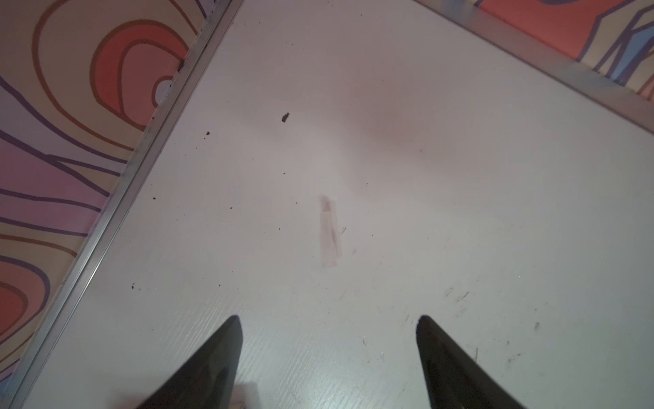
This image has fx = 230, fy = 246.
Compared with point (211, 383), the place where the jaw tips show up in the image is higher.
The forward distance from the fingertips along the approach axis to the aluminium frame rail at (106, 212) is 15.3 cm.
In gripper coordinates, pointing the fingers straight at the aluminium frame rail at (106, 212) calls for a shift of 24.0 cm left and 3.4 cm down.
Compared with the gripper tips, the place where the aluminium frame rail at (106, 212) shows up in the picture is higher.
